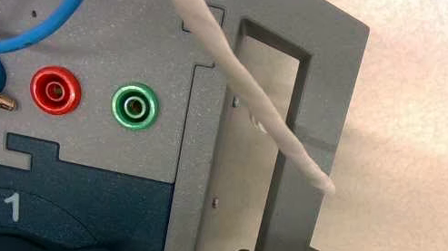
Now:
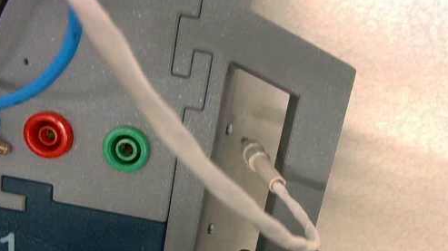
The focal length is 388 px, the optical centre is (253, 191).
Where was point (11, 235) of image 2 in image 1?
[16, 195]
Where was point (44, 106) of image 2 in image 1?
[51, 61]
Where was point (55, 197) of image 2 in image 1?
[61, 156]
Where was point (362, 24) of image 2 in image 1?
[370, 0]
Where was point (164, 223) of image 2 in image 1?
[171, 184]
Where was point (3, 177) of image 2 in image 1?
[8, 134]
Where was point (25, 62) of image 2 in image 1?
[33, 14]
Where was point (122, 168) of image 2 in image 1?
[130, 126]
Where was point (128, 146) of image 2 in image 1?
[137, 103]
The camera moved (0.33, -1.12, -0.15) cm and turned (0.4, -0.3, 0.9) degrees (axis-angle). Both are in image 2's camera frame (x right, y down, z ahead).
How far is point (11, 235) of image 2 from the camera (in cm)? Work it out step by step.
Same point in image 1: (16, 195)
Lens distortion: small
With the camera's turn undone = (16, 195) rotated by (-0.4, 0.3, -0.9) degrees = (19, 201)
Parallax in y = 201 - 235 = -34 px
Pixels from centre = 201 - 191 = 10 px
Depth = (focal length · move down - pixels from centre · move ahead) / parallax = (388 · (-1.12) - 10 · (-0.15)) / (-34) = (-434.56 - (-1.5)) / (-34) = -433.06 / (-34) = 12.7 cm
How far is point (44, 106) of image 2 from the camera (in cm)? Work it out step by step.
Same point in image 1: (51, 61)
Lens distortion: small
With the camera's turn undone = (51, 61) rotated by (-0.4, 0.3, -0.9) degrees = (52, 68)
Parallax in y = 68 - 106 = -38 px
Pixels from centre = 68 - 191 = -123 px
Depth = (focal length · move down - pixels from centre · move ahead) / parallax = (388 · (-1.12) - (-123) · (-0.15)) / (-38) = (-434.56 - 18.45) / (-38) = -453.01 / (-38) = 11.9 cm
